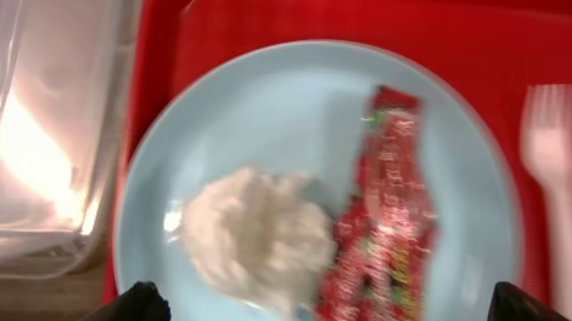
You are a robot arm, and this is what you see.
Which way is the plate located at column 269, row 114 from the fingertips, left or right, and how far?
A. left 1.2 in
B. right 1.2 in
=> A
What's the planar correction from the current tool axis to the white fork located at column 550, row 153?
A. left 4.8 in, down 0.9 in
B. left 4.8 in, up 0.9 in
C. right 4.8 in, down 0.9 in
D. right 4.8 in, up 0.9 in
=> C
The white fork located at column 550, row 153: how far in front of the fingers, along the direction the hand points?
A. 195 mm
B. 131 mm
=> B
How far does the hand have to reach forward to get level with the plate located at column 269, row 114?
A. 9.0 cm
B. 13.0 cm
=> B
